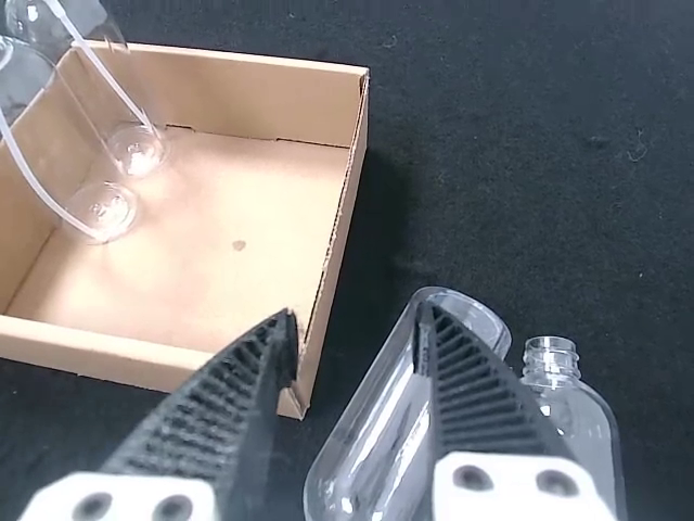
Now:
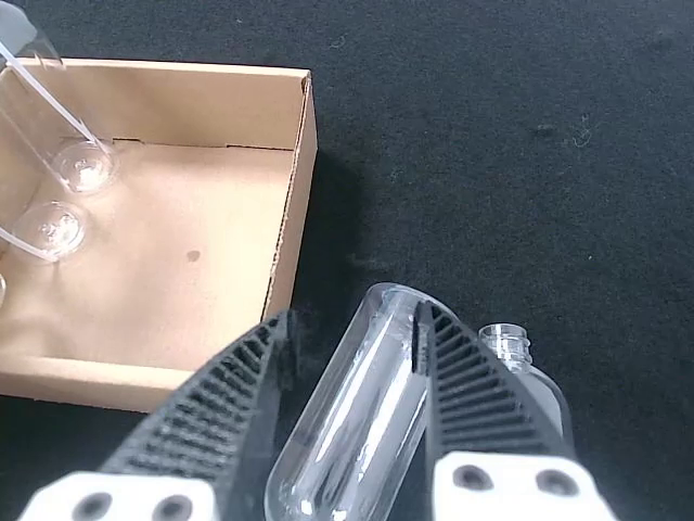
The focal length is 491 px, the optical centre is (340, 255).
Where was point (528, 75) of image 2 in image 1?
[583, 85]
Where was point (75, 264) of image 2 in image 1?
[123, 244]
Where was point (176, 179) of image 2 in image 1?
[225, 168]
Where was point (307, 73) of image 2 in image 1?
[366, 71]
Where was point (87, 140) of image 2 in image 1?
[141, 124]
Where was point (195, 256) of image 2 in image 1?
[241, 246]
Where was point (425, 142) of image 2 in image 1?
[475, 147]
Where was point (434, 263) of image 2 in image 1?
[479, 269]
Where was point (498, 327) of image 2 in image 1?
[547, 339]
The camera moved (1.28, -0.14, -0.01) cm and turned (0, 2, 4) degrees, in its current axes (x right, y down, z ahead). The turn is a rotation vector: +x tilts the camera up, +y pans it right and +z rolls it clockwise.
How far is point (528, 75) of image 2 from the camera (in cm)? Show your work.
Match in image 1: (583, 85)
Lens distortion: small
With the camera's turn undone = (583, 85) rotated by (0, -2, -4) degrees = (550, 72)
Shift in x = 550 - 528 = 22 px
Pixels from centre = 550 - 340 = 210 px
Depth = (focal length × move right - pixels from centre × move ahead) / shift = (491 × 1.28 - 210 × (-0.01)) / 22 = (628.48 - (-2.1)) / 22 = 630.58 / 22 = 28.7 cm
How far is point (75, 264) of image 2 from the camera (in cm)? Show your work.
Match in image 1: (123, 244)
Lens distortion: small
With the camera's turn undone = (123, 244) rotated by (0, -2, -4) degrees = (102, 260)
Shift in x = 102 - 75 = 27 px
Pixels from centre = 102 - 340 = -238 px
Depth = (focal length × move right - pixels from centre × move ahead) / shift = (491 × 1.28 - (-238) × (-0.01)) / 27 = (628.48 - 2.38) / 27 = 626.1 / 27 = 23.2 cm
